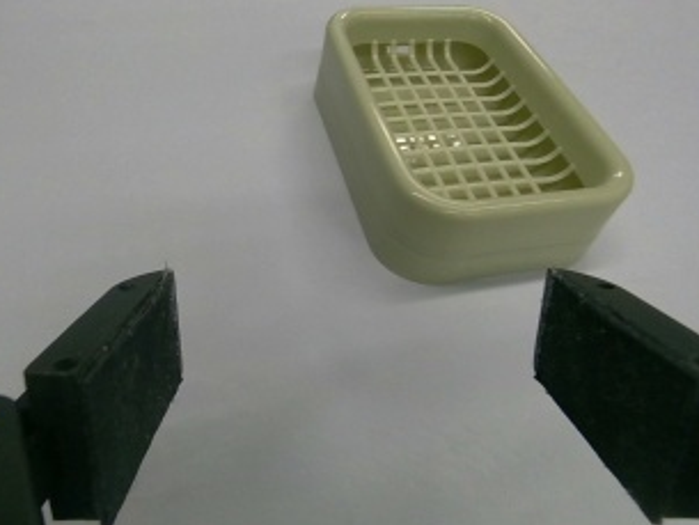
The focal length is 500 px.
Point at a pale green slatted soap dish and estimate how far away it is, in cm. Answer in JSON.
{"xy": [487, 170], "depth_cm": 18.4}
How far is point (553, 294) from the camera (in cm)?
9.2
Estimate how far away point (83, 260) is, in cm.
16.4
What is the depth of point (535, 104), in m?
0.20
